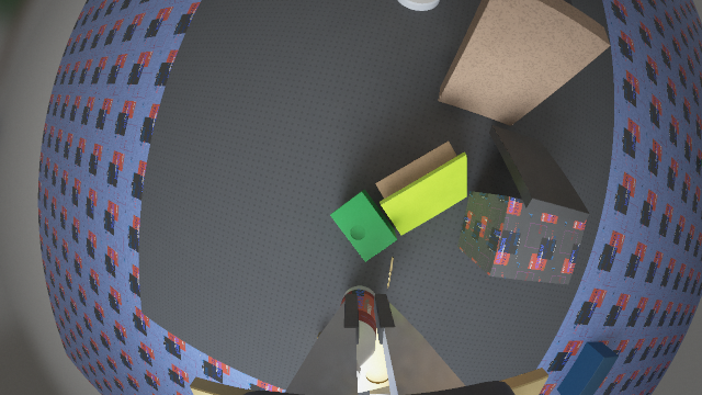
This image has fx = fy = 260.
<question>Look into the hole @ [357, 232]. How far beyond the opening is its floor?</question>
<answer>Roughly 4 mm</answer>
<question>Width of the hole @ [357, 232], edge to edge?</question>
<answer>Roughly 21 mm</answer>
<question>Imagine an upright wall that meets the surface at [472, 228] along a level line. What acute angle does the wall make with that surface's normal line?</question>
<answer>Roughly 90°</answer>
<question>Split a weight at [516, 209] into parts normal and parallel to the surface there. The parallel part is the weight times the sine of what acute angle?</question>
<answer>Roughly 0°</answer>
